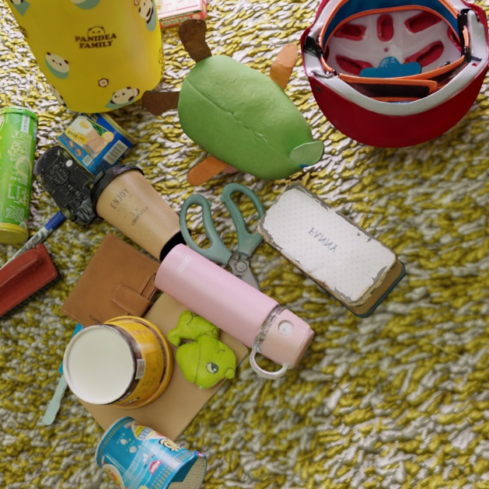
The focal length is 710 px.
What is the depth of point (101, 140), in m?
1.06
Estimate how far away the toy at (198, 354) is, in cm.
89.9
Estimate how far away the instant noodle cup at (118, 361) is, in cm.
88.7
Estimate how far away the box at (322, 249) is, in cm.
86.5
